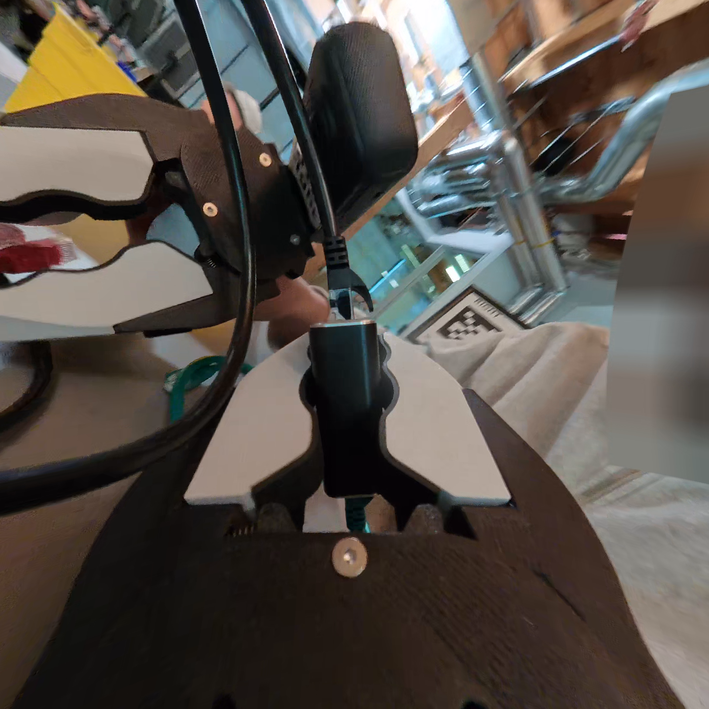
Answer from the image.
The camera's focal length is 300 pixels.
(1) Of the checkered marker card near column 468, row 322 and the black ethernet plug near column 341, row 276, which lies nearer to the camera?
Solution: The black ethernet plug
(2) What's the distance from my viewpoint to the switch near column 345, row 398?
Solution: Roughly 9.3 centimetres
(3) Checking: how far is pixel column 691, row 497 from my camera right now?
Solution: Roughly 21.7 centimetres
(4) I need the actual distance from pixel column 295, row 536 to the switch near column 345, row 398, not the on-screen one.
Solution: Roughly 4.5 centimetres
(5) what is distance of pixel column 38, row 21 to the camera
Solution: Roughly 215.0 centimetres
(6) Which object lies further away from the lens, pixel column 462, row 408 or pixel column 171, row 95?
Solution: Pixel column 171, row 95
